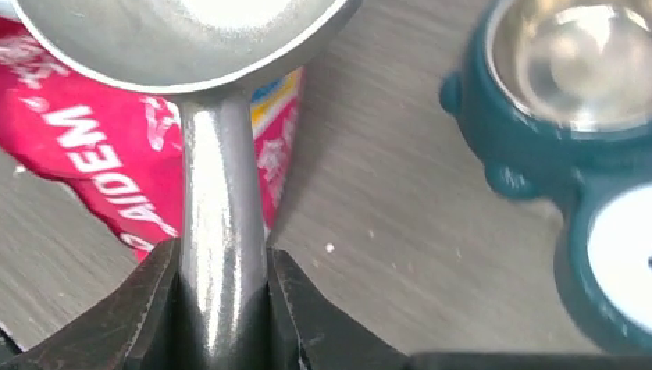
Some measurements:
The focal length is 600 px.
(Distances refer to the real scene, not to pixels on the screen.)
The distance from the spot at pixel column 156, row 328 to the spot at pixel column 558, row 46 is 375 millimeters.
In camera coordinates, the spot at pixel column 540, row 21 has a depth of 407 millimeters.
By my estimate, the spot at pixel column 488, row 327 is 375 millimeters from the camera.
